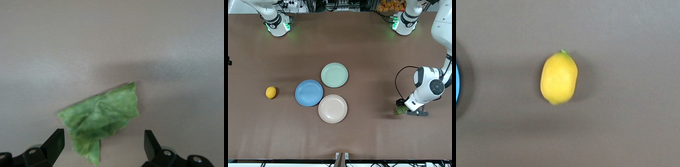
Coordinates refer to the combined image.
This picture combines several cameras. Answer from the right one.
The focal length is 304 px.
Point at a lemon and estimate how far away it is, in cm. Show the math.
Pixel: (559, 77)
Edges: (553, 104), (564, 51)
Apparent span = √((564 − 553)² + (104 − 51)²) = 54 px
True span ≈ 9.3 cm
Distance = focal length × true span ÷ apparent span = 304 × 9.3 ÷ 54 = 52.4 cm
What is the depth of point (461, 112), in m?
0.579
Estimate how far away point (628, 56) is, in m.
0.543
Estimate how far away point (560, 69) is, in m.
0.494
